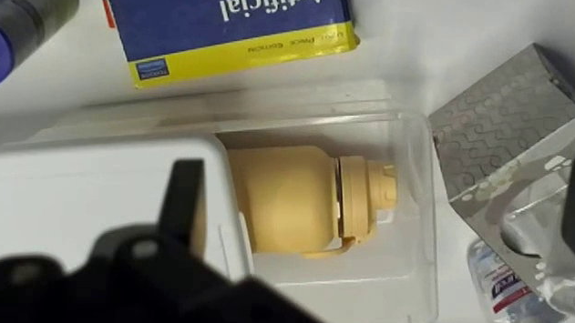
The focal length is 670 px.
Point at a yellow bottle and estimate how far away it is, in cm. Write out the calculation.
Position in the image: (310, 196)
Edges: (311, 145), (316, 256)
Size in pixels = √((316 − 311)² + (256 − 145)²) = 111 px
Actual size ≈ 9.8 cm
Distance from the camera = focal length × actual size ÷ size in pixels = 670 × 9.8 ÷ 111 = 59.2 cm
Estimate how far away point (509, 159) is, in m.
0.470
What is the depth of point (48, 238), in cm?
50.9
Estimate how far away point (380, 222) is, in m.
0.616
